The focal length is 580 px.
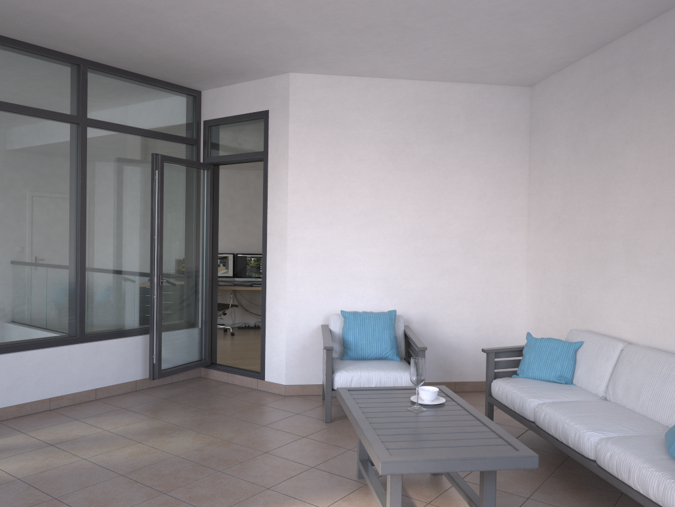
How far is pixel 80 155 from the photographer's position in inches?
193

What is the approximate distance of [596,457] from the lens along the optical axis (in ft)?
9.99

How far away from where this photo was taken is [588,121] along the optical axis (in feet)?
15.1

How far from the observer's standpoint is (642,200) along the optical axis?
3953 millimetres

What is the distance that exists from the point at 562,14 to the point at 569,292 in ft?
7.17

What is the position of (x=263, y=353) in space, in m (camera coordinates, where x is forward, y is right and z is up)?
(5.43, -0.69, -0.93)

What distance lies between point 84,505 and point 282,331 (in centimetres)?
247

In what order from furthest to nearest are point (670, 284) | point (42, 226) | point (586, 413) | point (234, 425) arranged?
point (42, 226) > point (234, 425) > point (670, 284) > point (586, 413)

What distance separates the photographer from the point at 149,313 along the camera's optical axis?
5.52 meters

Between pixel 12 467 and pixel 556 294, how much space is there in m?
4.24

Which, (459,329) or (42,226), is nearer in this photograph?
(42,226)

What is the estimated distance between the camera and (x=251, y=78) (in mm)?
5449

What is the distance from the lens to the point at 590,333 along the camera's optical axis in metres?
4.24

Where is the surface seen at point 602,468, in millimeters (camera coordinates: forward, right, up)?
(3031, 1372, -1112)

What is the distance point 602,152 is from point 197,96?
3.81m

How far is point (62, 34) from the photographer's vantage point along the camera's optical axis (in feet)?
14.3

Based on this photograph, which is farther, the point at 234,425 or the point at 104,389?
the point at 104,389

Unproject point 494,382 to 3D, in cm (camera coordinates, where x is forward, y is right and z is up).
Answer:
(436, 117, -96)

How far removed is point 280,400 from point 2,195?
276cm

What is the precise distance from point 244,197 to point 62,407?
5663 millimetres

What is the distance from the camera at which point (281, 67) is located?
508 cm

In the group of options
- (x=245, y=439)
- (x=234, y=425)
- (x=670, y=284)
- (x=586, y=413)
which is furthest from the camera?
(x=234, y=425)

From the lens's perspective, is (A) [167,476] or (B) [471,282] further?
(B) [471,282]
